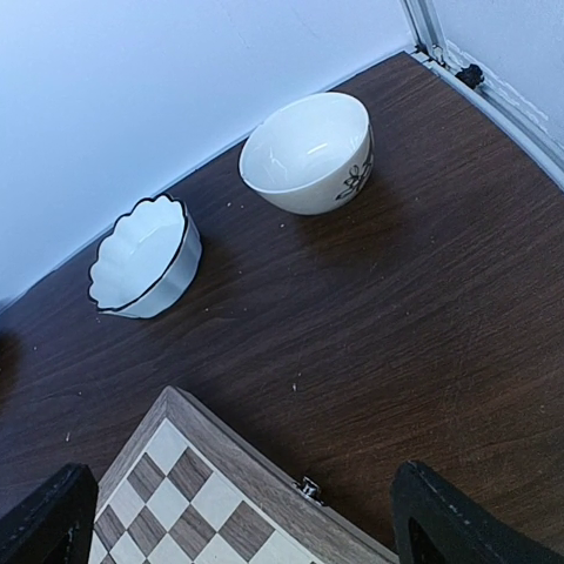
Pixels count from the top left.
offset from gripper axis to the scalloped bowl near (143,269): Left: 10.6 cm / down: 7.7 cm.
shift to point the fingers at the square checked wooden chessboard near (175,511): Left: 4.6 cm / down: 16.2 cm.
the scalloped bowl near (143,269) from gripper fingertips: 36.3 cm.
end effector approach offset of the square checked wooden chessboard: 9.7 cm.
